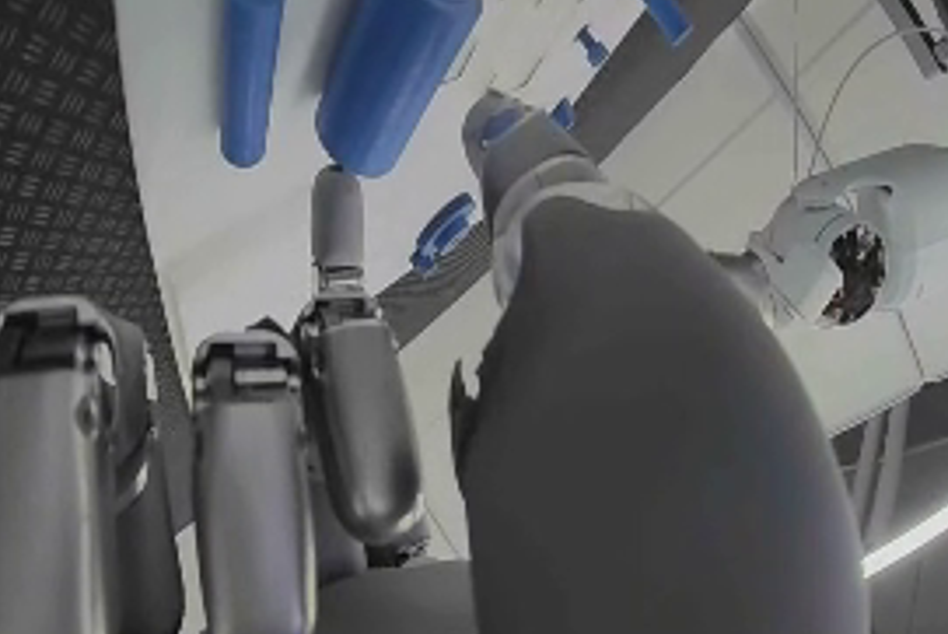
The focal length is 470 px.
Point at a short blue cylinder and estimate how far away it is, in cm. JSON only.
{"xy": [418, 5], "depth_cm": 11.0}
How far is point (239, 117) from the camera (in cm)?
11.2
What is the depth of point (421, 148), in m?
0.25
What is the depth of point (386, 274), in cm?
42.1
